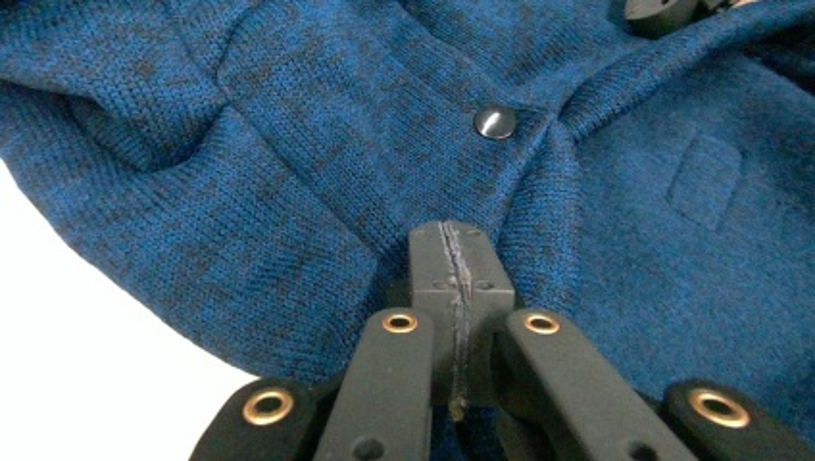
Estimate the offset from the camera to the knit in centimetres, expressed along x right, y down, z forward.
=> (-3.4, -2.5, 12.1)
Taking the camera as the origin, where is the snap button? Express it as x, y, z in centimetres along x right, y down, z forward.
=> (2.5, -3.2, 12.1)
